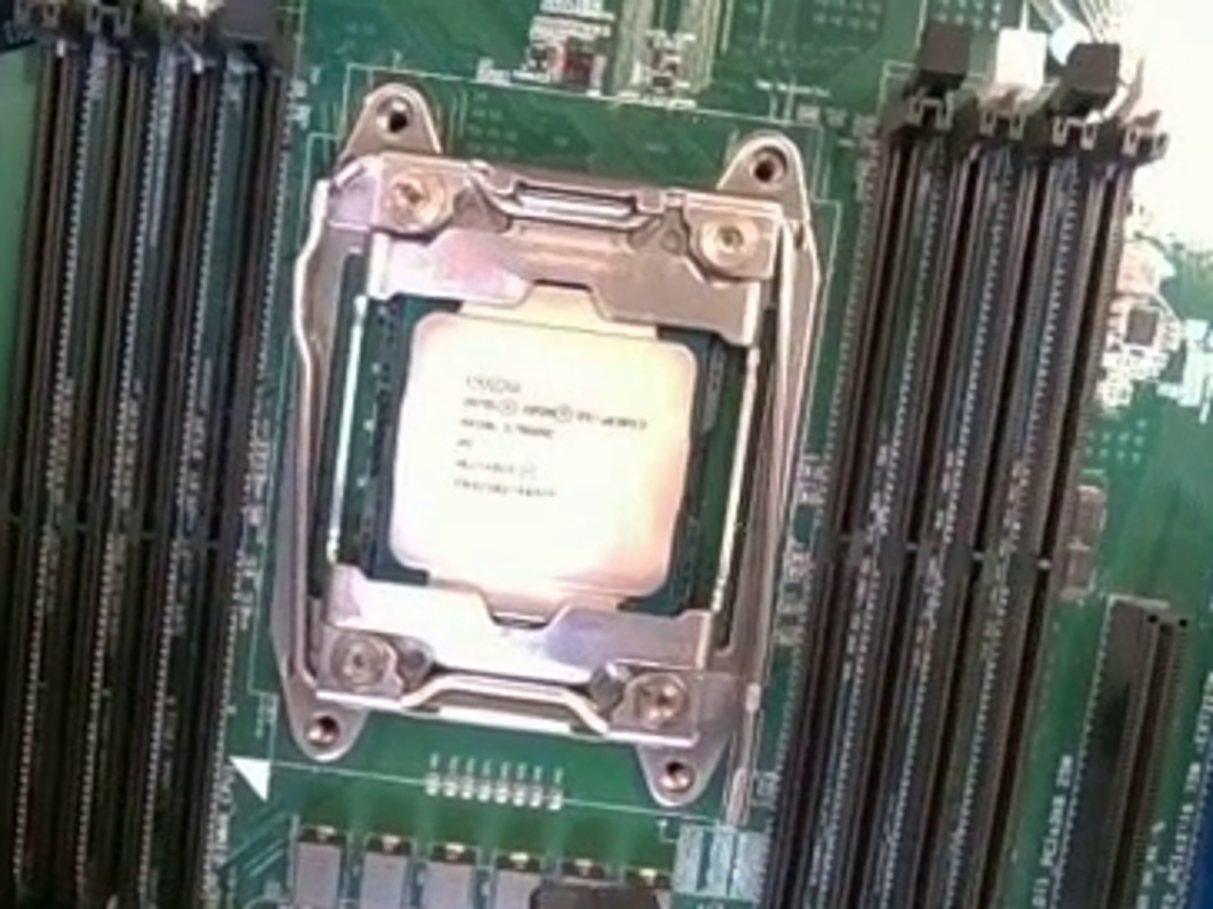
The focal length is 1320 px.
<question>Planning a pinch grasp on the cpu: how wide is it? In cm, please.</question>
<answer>4.3 cm</answer>
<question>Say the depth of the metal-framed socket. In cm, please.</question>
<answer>19.3 cm</answer>
